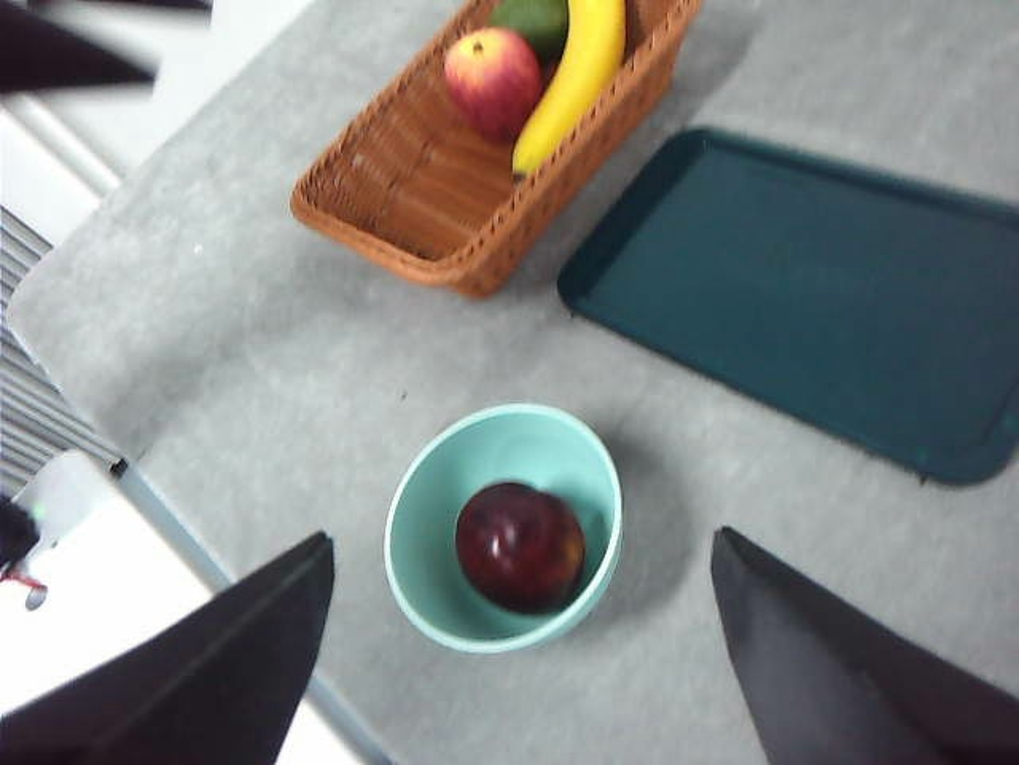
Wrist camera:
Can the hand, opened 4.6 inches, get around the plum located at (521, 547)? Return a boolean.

true

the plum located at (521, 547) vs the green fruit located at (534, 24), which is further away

the green fruit

